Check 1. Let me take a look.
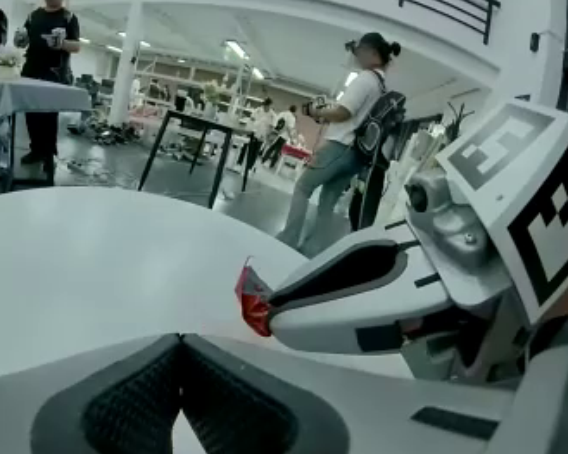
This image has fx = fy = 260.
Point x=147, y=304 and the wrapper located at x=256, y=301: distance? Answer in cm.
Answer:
Around 10 centimetres
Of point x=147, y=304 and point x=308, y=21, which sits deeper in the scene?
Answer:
Point x=308, y=21
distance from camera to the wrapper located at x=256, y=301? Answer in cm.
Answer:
Around 18 centimetres
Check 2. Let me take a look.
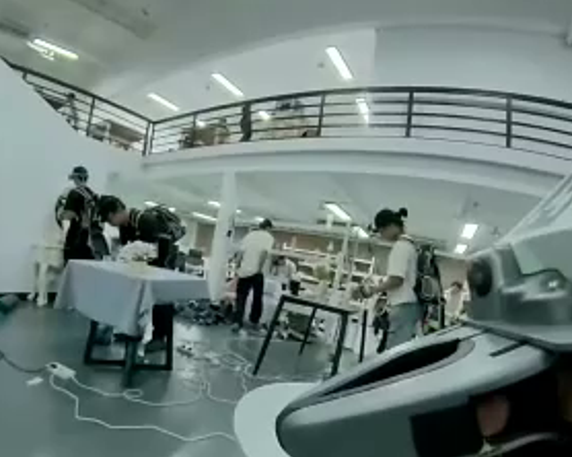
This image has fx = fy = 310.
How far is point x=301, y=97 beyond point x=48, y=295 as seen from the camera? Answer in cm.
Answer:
Around 219 centimetres
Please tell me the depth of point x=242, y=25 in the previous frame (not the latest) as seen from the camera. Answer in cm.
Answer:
Around 393 centimetres
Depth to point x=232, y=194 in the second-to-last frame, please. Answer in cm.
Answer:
Around 300 centimetres
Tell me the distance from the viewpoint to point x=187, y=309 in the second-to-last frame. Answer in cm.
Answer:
Around 22 centimetres
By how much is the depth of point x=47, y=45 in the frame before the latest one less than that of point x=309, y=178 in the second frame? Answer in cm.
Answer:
433 centimetres
